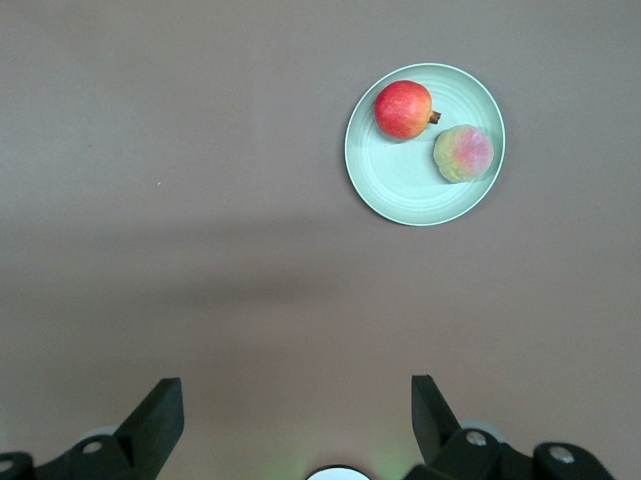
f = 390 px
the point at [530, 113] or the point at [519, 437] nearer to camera the point at [530, 113]
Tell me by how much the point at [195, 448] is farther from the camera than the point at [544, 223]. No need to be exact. 11 centimeters
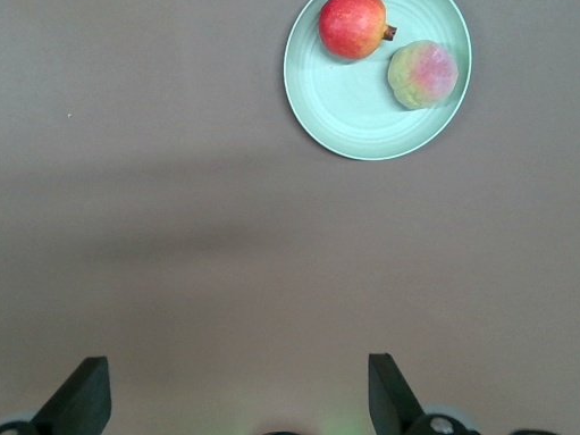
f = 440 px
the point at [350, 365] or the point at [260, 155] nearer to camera the point at [260, 155]
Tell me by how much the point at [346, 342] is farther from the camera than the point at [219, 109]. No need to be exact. 10 centimeters
